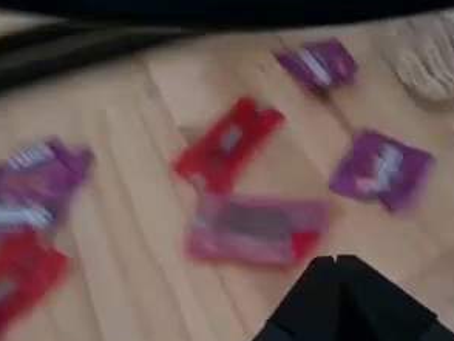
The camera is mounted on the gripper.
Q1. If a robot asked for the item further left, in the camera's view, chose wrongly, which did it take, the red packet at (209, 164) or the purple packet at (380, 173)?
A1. The purple packet

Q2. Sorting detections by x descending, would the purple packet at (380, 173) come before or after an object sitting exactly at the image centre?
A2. Before

